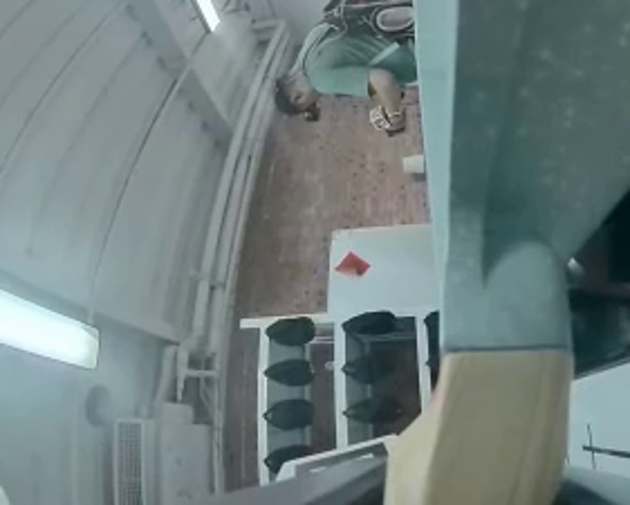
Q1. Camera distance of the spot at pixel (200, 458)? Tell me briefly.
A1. Estimated at 7ft.

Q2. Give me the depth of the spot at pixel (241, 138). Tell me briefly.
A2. I'd say 11ft.

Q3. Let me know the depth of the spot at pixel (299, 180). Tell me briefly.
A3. I'd estimate 11ft.

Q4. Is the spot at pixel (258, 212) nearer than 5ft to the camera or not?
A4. No.

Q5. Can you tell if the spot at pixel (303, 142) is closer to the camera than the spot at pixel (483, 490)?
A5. No.

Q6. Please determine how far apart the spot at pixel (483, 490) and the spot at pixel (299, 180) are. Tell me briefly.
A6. Just about 11ft.

